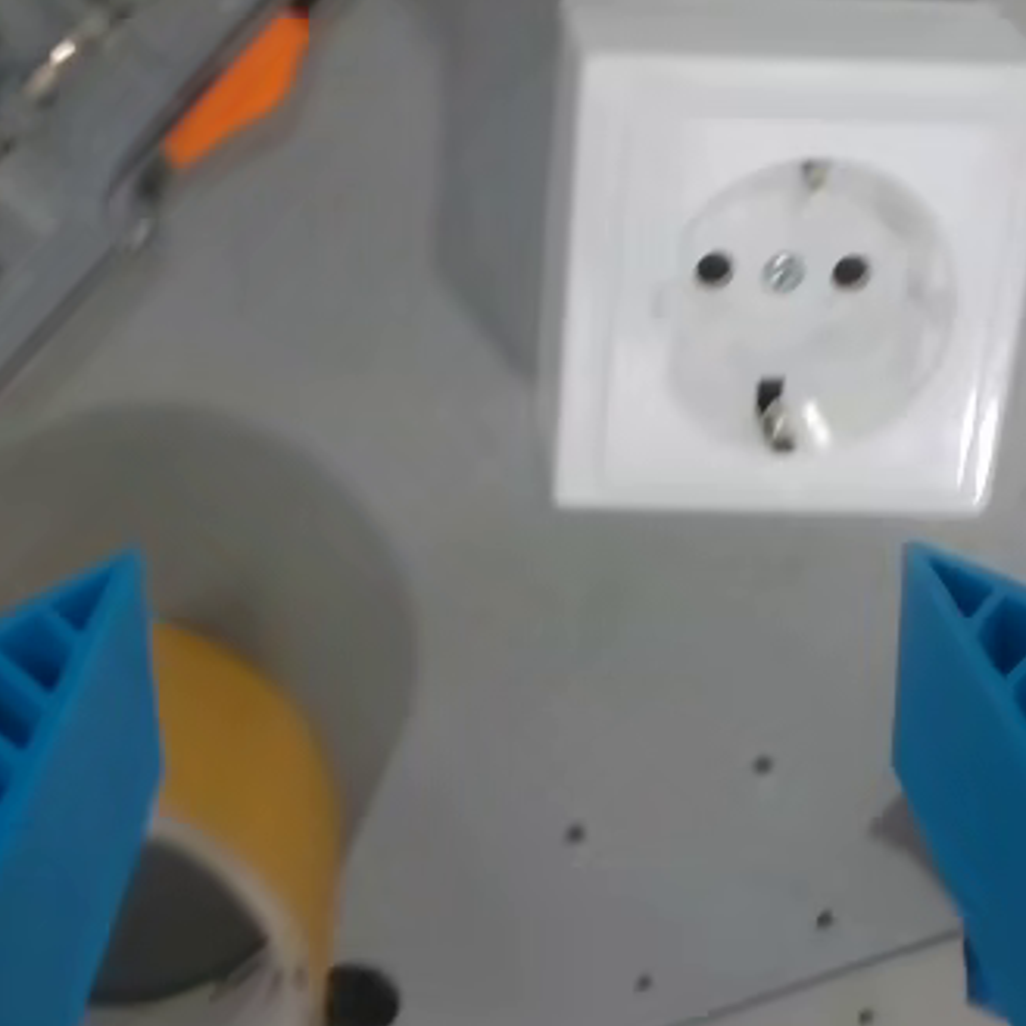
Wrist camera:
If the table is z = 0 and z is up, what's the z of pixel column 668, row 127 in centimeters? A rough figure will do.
Its height is 5 centimeters.
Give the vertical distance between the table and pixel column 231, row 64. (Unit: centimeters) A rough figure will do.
Its height is 2 centimeters.
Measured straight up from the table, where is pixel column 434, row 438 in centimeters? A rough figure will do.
It's 0 centimeters up.
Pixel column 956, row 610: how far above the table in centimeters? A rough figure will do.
Its height is 17 centimeters.
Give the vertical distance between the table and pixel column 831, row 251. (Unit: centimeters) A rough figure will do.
Its height is 3 centimeters.
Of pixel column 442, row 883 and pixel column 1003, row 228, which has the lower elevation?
Pixel column 442, row 883 is lower.
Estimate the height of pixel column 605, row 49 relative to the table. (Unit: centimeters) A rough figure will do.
It's 4 centimeters up.
